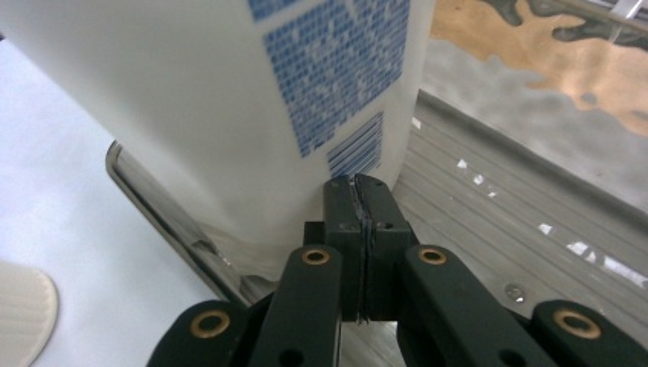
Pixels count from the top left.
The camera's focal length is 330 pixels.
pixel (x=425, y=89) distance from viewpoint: 19.6 centimeters
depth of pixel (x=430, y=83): 19.3 centimeters
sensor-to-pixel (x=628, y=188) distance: 15.3 centimeters
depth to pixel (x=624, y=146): 14.1 centimeters
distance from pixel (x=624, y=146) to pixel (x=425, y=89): 9.6 centimeters
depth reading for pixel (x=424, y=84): 19.6 centimeters
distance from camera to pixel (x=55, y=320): 15.6 centimeters
